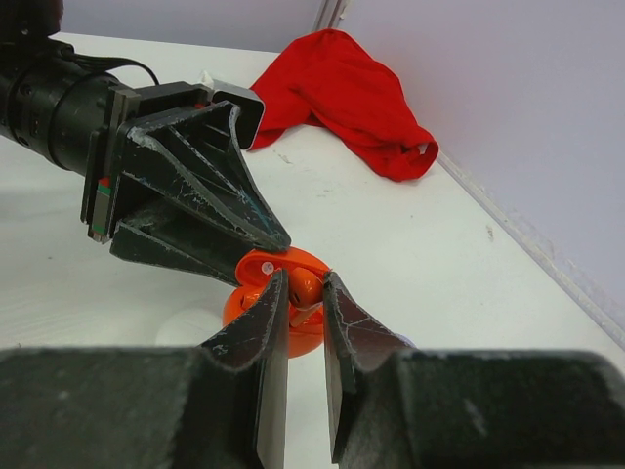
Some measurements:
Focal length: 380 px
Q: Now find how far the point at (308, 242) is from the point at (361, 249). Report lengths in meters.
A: around 0.061 meters
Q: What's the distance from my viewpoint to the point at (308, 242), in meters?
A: around 0.382 meters
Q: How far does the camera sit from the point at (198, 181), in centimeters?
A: around 17.9 centimeters
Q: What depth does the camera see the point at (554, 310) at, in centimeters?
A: around 45.2 centimeters
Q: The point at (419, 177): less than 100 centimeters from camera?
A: yes
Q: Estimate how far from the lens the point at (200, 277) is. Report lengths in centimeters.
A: around 31.1 centimeters
